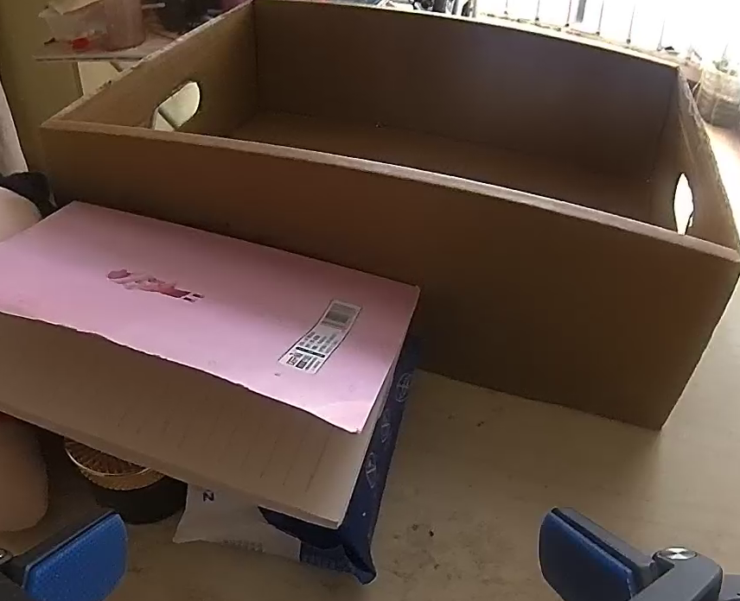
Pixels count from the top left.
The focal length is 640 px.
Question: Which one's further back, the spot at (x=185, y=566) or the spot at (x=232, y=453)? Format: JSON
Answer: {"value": "spot at (x=185, y=566)"}

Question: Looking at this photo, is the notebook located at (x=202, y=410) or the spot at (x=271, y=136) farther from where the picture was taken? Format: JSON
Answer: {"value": "spot at (x=271, y=136)"}

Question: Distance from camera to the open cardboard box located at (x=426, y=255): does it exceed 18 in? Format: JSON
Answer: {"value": false}

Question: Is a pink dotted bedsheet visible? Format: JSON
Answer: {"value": false}

